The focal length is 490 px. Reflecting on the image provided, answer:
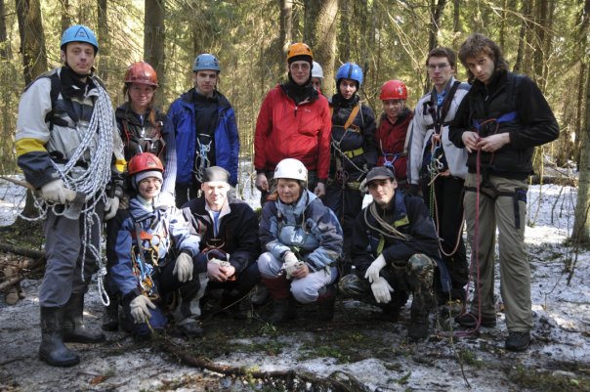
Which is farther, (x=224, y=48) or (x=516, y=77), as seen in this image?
(x=224, y=48)

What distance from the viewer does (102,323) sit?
15.9 feet

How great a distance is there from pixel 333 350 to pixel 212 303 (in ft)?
5.34

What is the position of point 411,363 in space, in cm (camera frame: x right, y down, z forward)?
(92, 132, 384)

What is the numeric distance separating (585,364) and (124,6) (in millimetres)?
8561

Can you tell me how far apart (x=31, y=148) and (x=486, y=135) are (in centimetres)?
372

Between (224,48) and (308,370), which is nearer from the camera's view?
(308,370)

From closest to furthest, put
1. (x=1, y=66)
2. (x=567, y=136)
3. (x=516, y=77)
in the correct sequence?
(x=516, y=77) < (x=1, y=66) < (x=567, y=136)

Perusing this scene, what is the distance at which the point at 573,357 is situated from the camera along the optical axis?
3951 millimetres

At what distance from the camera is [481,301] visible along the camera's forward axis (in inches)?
180

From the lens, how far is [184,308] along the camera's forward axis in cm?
459

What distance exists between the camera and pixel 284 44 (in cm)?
1109

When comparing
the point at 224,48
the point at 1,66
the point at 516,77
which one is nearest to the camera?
the point at 516,77

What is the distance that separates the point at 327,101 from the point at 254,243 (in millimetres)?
1819

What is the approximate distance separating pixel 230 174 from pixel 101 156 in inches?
68.5

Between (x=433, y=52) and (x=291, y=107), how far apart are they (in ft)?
5.20

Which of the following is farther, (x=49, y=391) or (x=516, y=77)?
(x=516, y=77)

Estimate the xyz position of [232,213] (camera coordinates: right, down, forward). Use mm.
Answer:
(-633, 179, 4965)

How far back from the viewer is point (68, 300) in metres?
4.16

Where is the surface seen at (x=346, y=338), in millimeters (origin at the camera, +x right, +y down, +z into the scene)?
(464, 1290, 4402)

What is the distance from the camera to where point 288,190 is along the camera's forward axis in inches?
185

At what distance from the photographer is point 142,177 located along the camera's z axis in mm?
4508

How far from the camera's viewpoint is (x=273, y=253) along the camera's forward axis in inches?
187
